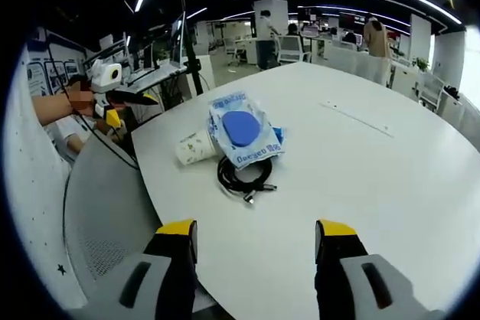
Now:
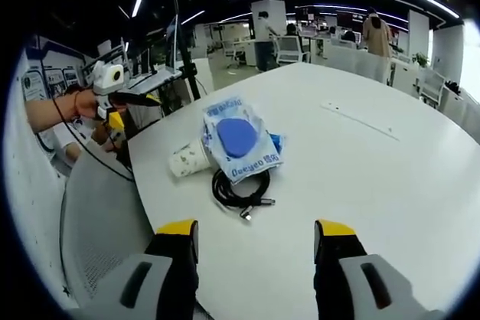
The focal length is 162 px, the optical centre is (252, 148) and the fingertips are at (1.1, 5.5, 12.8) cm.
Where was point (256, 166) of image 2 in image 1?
[259, 154]
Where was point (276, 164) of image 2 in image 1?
[278, 153]
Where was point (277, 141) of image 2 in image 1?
[279, 132]
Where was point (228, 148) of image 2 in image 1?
[233, 138]
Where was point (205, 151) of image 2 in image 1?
[211, 140]
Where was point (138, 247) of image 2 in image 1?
[142, 233]
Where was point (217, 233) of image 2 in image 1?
[220, 216]
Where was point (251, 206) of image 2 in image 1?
[254, 190]
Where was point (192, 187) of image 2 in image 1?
[198, 173]
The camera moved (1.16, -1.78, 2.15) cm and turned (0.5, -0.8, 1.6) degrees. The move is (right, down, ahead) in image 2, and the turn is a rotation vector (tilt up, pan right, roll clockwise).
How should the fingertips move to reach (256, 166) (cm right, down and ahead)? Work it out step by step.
Match in image 1: (259, 154)
Lens distortion: small
With the camera's turn undone = (259, 154) rotated by (-0.5, 0.8, -1.6) degrees = (261, 155)
Parallax in y = 155 − 166 = -11 px
Pixels from centre = 155 − 148 = 7 px
Depth = (focal length × move down − pixels from centre × move ahead) / parallax = (162 × (-1.78) − 7 × 2.15) / (-11) = (-288.36 − 15.05) / (-11) = -303.41 / (-11) = 27.6 cm
Right of the camera = (x − centre x) × depth / focal length = (256 − 252) × 27.6 / 162 = 0.7 cm
Down from the camera = (y − centre y) × depth / focal length = (166 − 148) × 27.6 / 162 = 3.1 cm
Offset = (right, down, depth) − fingertips = (0.7, 3.1, 27.6) − (1.1, 5.5, 12.8) = (-0.4, -2.4, 14.8) cm
If I closed now, would that point be between the fingertips? no
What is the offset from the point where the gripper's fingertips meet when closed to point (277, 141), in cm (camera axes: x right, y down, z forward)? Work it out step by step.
Match in image 1: (279, 132)
Lens distortion: small
With the camera's turn undone = (279, 132) rotated by (-0.5, 0.8, -1.6) degrees = (281, 133)
Parallax in y = 133 − 141 = -8 px, too small to triangulate
Depth by eye ≈ 32.7 cm
Right of the camera = (x − centre x) × depth / focal length = (277 − 252) × 32.7 / 162 = 5.0 cm
Down from the camera = (y − centre y) × depth / focal length = (141 − 148) × 32.7 / 162 = -1.4 cm
Offset = (right, down, depth) − fingertips = (5.0, -1.4, 32.7) − (1.1, 5.5, 12.8) = (3.9, -6.9, 19.9) cm
If I closed now, would that point be between the fingertips? no
